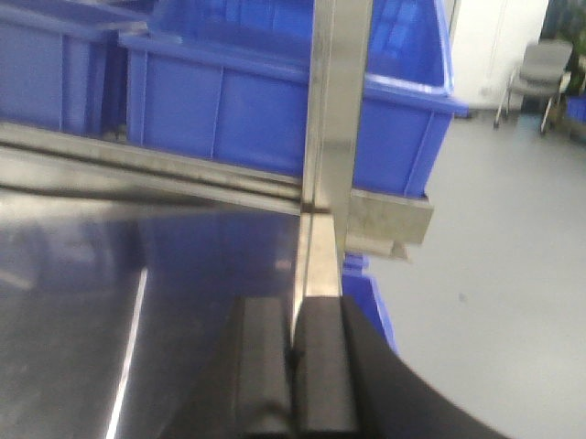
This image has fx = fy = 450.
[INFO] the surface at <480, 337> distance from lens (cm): 160
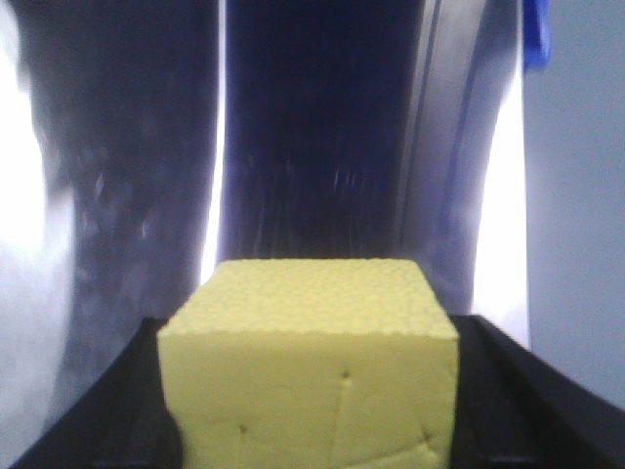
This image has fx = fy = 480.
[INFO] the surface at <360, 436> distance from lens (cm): 8
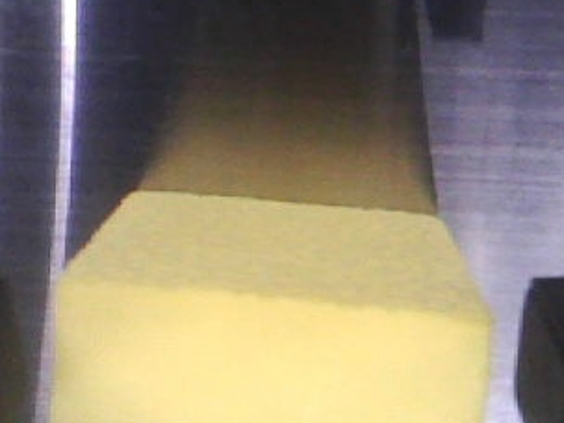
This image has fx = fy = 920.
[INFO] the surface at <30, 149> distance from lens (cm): 18
